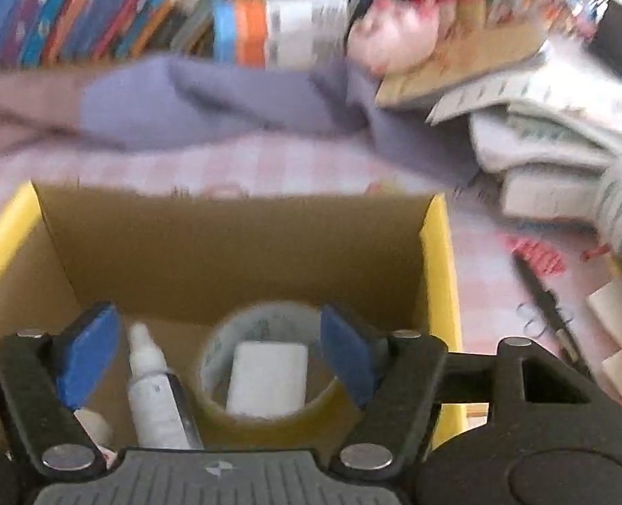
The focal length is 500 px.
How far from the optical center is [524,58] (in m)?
0.409

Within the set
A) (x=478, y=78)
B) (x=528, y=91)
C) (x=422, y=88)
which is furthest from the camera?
(x=422, y=88)

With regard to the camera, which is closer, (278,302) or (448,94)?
(278,302)

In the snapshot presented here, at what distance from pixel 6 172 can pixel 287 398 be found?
0.422 metres

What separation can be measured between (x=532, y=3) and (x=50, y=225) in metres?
0.512

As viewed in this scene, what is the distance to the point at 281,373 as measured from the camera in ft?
0.923

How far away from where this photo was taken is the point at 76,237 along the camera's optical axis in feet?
0.962

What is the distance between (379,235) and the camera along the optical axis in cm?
26.8

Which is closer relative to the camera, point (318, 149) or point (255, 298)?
point (255, 298)

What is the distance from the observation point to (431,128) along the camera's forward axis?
47.8 centimetres

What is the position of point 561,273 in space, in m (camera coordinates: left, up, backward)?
(-0.199, -0.021, -0.365)

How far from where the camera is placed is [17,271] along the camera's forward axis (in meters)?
0.262

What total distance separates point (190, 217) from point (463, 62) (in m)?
0.343

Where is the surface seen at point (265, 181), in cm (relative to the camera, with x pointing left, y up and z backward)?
(4.2, 6.6, -46.3)

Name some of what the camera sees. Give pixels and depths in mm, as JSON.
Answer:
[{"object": "white charger", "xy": [267, 376], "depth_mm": 279}, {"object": "black pen", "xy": [545, 309], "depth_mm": 339}, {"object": "white spray bottle", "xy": [155, 397], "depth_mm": 265}, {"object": "tape roll", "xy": [267, 410], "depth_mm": 263}, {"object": "pink pig toy", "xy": [396, 33], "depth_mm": 474}, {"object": "purple cloth", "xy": [206, 105], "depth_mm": 514}]

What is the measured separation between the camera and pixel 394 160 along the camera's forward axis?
0.477 metres

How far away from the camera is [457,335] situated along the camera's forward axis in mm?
191

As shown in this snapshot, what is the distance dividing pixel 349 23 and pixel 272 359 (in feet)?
1.305
